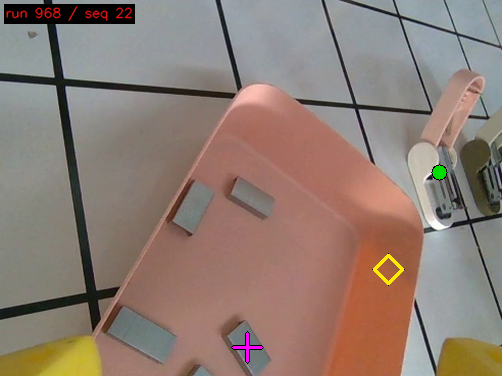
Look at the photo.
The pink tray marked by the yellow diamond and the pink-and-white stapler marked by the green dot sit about 11.1 centimetres from each other.
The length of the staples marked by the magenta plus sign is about 2.4 centimetres.
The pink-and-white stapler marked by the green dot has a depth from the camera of 29.9 centimetres.
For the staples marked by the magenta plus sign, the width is 1.3 centimetres.
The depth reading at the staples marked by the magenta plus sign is 19.3 centimetres.
